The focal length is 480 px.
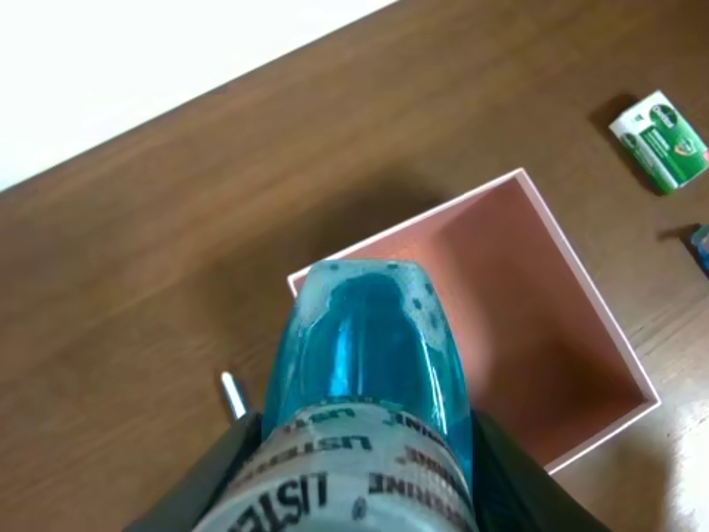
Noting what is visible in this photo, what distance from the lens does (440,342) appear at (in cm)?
8.7

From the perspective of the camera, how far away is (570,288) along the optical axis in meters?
0.353

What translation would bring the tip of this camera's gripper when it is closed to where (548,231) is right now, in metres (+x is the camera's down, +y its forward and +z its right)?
(-0.060, 0.253, 0.140)

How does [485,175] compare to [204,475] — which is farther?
[485,175]

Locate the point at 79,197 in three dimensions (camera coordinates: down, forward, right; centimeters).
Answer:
(-6.0, 42.8, -24.2)

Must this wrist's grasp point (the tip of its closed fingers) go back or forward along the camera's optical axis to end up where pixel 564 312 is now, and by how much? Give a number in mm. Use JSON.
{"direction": "forward", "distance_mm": 280}

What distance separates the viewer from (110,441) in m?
0.382

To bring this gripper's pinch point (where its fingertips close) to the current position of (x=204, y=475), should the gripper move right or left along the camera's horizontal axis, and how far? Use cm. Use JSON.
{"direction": "left", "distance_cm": 2.4}

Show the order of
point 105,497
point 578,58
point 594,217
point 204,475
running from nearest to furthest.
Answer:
point 204,475
point 105,497
point 594,217
point 578,58

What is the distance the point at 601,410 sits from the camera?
0.352 metres

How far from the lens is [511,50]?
1.591ft

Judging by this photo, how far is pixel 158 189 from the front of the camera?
432mm

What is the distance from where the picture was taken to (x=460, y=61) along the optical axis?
0.479 m

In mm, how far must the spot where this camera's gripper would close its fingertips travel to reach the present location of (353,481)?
40

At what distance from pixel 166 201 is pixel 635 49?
19.60 inches

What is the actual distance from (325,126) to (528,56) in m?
0.223

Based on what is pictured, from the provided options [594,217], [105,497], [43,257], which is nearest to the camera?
[105,497]

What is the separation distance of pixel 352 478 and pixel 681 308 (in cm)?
47.8

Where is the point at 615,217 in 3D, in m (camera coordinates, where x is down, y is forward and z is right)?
(-0.046, 0.446, 0.248)

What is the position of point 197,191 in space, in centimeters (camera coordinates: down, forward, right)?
(-6.6, 43.3, -14.0)

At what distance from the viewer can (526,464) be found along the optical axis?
0.227 ft

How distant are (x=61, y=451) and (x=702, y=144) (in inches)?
24.39

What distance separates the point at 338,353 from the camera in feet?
0.267

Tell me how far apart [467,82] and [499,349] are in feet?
0.864

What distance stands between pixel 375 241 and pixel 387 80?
0.693 feet

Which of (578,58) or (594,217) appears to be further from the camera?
(578,58)

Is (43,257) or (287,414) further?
(43,257)
